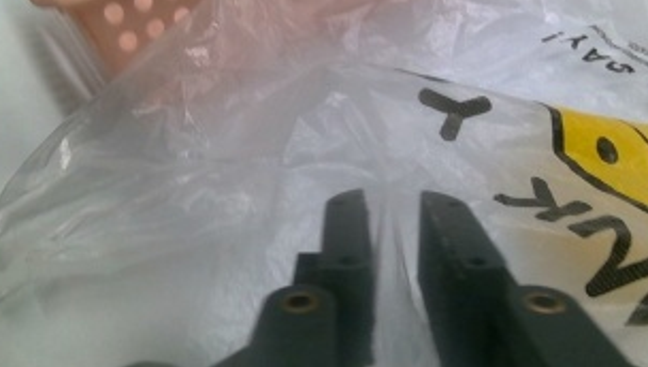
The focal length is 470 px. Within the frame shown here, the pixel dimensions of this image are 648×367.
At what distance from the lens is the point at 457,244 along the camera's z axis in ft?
0.263

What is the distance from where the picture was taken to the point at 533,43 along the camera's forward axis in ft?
0.896

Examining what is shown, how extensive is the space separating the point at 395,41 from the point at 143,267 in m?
0.189

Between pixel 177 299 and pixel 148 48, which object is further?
pixel 148 48

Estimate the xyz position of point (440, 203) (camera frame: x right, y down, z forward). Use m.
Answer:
(0.025, 0.004, 0.096)

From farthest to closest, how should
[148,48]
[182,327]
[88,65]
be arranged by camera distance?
[88,65] → [148,48] → [182,327]

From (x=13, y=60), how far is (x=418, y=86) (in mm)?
288

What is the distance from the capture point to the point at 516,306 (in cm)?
6.5

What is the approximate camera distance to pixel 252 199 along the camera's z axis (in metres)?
0.232

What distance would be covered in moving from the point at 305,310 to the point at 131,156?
0.208m

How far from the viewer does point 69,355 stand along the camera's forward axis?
0.197 meters

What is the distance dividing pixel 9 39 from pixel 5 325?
247 millimetres

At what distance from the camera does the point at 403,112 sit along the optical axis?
0.251 m

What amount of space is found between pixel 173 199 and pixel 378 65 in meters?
0.137

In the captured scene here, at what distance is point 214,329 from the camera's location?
7.66 inches

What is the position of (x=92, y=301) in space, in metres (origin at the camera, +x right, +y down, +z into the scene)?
(-0.103, 0.053, 0.211)

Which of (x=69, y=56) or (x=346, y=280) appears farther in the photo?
(x=69, y=56)

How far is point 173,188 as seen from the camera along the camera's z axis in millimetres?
239

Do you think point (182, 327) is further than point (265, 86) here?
No

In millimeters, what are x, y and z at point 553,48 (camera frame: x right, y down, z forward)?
(137, -80, 270)

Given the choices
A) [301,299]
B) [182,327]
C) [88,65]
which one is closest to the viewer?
[301,299]

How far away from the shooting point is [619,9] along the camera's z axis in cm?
26.5

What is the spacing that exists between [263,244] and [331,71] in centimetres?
11.3
